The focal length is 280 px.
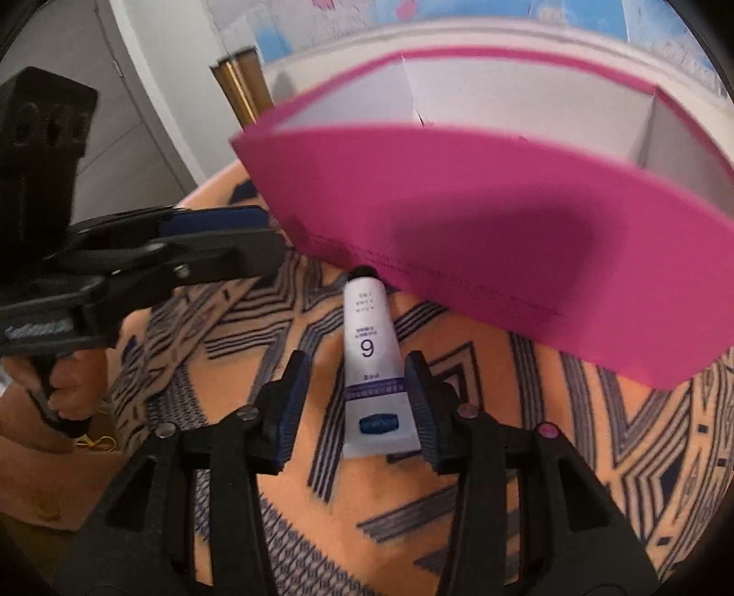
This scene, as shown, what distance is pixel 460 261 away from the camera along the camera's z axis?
118 mm

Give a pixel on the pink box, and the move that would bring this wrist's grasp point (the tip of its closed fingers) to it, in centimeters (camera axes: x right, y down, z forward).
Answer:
(482, 220), offset (4.5, -6.1, -3.6)

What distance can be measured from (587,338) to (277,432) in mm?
135

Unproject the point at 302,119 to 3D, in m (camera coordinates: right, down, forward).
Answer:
(-0.041, -0.129, 0.187)

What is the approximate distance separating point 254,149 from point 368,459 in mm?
173

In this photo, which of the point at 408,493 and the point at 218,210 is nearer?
the point at 408,493

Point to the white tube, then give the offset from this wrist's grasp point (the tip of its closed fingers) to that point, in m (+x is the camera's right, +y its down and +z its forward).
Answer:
(374, 367), offset (0.008, 0.001, 0.000)

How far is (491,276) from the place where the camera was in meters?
0.113

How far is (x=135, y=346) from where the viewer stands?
210 millimetres

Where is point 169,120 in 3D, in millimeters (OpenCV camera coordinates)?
(-880, -791, 937)

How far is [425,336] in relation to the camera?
14.9cm

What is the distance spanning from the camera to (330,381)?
0.146 metres

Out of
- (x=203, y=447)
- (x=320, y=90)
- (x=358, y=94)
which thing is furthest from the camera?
(x=358, y=94)

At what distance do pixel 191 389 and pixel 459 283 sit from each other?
18.4 cm

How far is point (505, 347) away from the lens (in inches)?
5.13

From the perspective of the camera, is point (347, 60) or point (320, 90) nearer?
point (320, 90)

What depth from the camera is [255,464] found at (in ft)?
0.205

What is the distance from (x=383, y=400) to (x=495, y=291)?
0.072 meters

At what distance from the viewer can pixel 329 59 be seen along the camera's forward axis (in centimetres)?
36.0
